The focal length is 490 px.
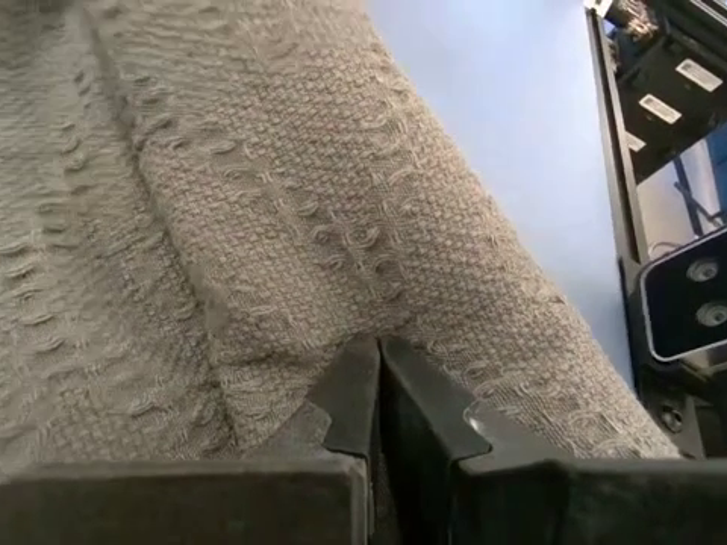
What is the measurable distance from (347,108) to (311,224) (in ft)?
0.094

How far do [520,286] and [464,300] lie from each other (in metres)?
0.012

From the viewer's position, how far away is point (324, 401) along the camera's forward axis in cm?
7.4

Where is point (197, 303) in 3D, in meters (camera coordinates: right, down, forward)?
(-0.038, 0.007, 0.109)

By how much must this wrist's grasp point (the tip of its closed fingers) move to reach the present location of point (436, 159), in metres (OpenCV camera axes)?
(0.014, -0.045, 0.002)

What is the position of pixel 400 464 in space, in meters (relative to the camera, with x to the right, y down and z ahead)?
(0.006, 0.033, 0.084)

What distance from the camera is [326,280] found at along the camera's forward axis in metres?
0.108

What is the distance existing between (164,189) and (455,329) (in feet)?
0.234

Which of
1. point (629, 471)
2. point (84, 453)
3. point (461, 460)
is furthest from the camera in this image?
point (84, 453)

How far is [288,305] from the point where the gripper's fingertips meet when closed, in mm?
24

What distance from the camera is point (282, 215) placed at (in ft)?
0.358

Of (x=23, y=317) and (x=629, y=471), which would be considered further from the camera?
(x=23, y=317)

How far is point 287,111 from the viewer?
114 mm

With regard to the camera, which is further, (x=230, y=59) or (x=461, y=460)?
(x=230, y=59)

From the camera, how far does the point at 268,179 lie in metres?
0.111

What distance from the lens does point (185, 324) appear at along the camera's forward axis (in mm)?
108

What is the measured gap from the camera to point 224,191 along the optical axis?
0.109m

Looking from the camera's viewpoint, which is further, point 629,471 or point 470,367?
point 470,367

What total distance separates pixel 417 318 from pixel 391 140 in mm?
41

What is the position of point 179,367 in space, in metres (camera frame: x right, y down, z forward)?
(-0.040, 0.021, 0.105)

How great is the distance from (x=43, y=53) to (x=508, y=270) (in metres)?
0.131

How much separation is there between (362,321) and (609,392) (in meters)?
0.053

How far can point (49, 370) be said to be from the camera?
97 millimetres

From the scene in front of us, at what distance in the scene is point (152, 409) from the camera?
10.0 cm

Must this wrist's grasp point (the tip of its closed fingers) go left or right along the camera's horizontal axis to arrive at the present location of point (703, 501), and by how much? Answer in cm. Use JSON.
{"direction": "right", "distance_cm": 2.3}

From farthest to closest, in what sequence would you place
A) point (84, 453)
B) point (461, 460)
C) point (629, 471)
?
point (84, 453) → point (461, 460) → point (629, 471)
